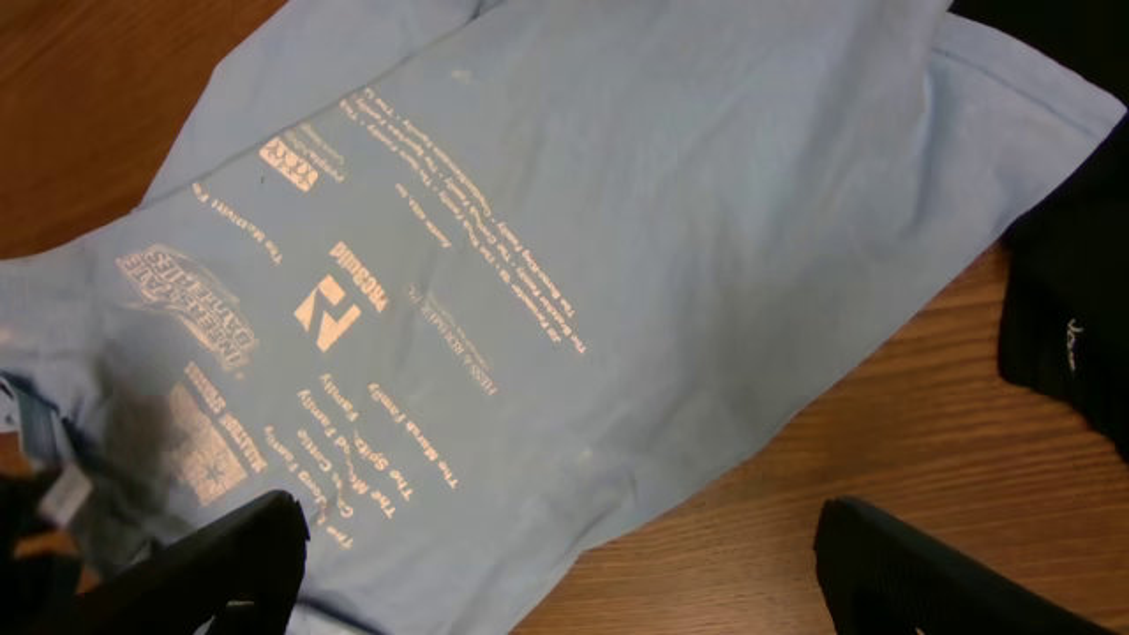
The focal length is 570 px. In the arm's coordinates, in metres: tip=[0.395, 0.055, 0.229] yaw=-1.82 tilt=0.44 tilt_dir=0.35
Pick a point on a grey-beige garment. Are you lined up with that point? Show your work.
Grey-beige garment: pixel (496, 302)
Where the gripper would land: (669, 348)
Offset right in the picture ≈ -0.104 m
Offset up in the picture ≈ 0.024 m
Picture right, in the arm's axes = (cos(yaw), sin(yaw)) = (cos(-1.82), sin(-1.82)) = (-0.247, -0.969)
Picture up, in the arm's axes = (-sin(yaw), cos(yaw)) = (0.969, -0.247)
Move = offset right × picture right + offset up × picture up = -0.104 × (-0.247, -0.969) + 0.024 × (0.969, -0.247) = (0.049, 0.095) m
Target = tip + move = (0.395, 0.055) + (0.049, 0.095) = (0.444, 0.150) m
Length of the move = √(0.049² + 0.095²) = 0.107 m
Lined up (within 0.02 m)? 0.107 ≥ 0.02, so no
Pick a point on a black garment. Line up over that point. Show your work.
Black garment: pixel (1064, 327)
Where the gripper would land: (669, 348)
Offset right in the picture ≈ 0.180 m
Offset up in the picture ≈ 0.019 m
Picture right, in the arm's axes = (cos(yaw), sin(yaw)) = (cos(-1.82), sin(-1.82)) = (-0.247, -0.969)
Picture up, in the arm's axes = (-sin(yaw), cos(yaw)) = (0.969, -0.247)
Move = offset right × picture right + offset up × picture up = 0.180 × (-0.247, -0.969) + 0.019 × (0.969, -0.247) = (-0.026, -0.179) m
Target = tip + move = (0.395, 0.055) + (-0.026, -0.179) = (0.369, -0.124) m
Length of the move = √((-0.026)² + (-0.179)²) = 0.181 m
Lined up before moving (within 0.02 m)? 0.181 ≥ 0.02, so no
